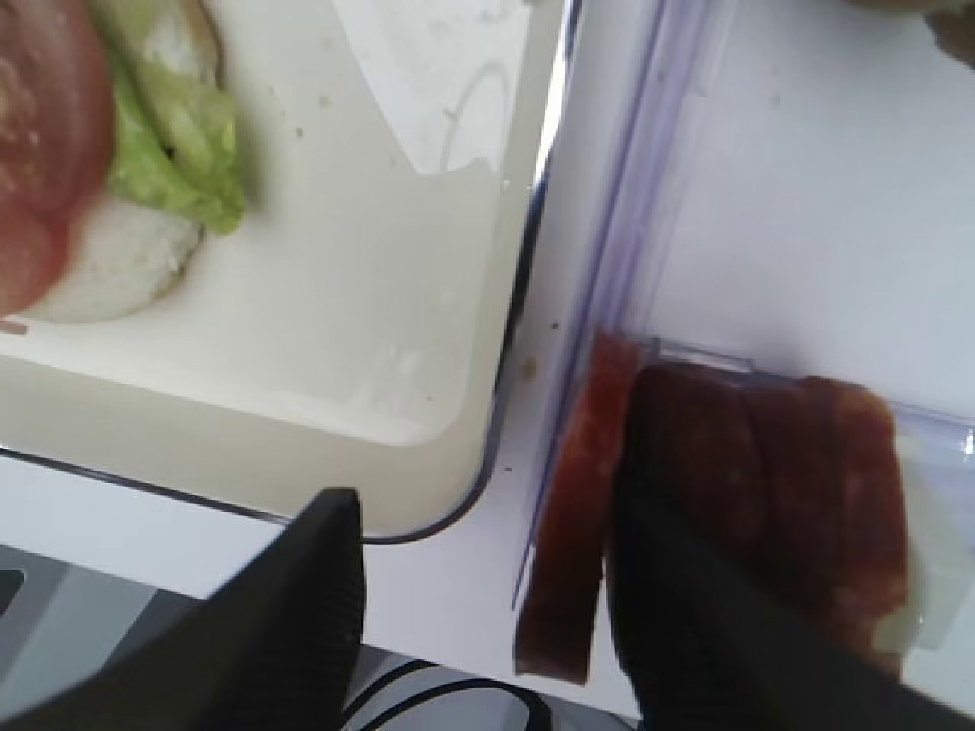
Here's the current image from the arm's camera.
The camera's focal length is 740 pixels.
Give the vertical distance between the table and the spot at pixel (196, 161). 2.0 cm.
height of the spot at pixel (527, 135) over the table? 0.0 cm.
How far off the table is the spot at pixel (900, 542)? 5.7 cm.
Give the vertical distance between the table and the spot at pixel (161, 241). 1.6 cm.
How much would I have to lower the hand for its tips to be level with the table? 5.9 cm.
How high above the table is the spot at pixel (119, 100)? 2.5 cm.
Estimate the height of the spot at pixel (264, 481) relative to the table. 1.9 cm.
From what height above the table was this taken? 15.3 cm.
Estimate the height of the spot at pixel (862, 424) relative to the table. 4.0 cm.
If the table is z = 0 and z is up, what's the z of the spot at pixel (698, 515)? 5.3 cm.
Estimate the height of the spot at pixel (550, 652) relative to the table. 6.7 cm.
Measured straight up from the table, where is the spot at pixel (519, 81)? 0.0 cm.
